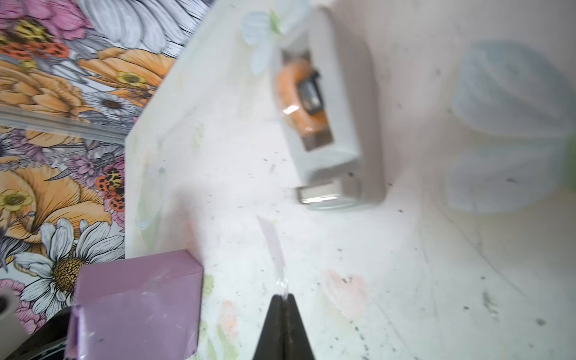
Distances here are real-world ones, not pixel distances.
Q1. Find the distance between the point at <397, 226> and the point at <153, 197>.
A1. approx. 53.2 centimetres

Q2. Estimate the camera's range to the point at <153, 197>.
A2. approx. 49.3 centimetres

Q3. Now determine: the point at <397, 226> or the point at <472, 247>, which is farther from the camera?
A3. the point at <397, 226>

